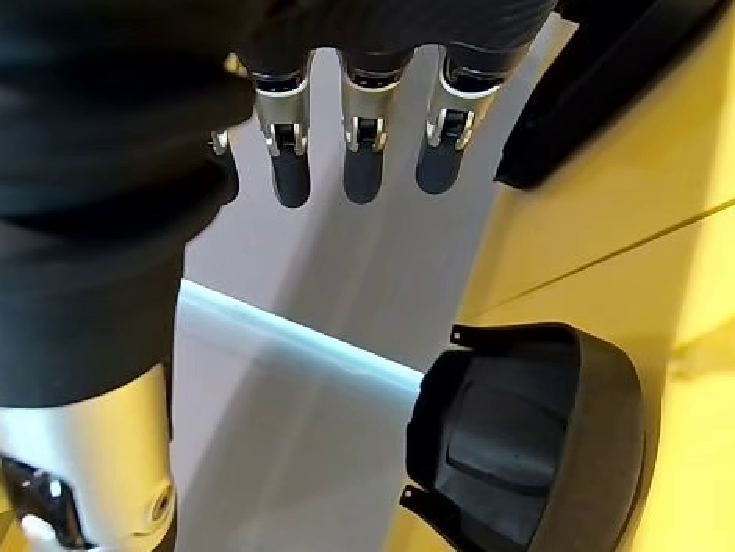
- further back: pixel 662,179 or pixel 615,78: Pixel 615,78.
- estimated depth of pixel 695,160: 10.1 inches.
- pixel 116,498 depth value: 2.9 inches.
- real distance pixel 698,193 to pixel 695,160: 0.9 inches.
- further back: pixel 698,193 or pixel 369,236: Pixel 369,236.
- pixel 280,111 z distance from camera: 6.2 inches.
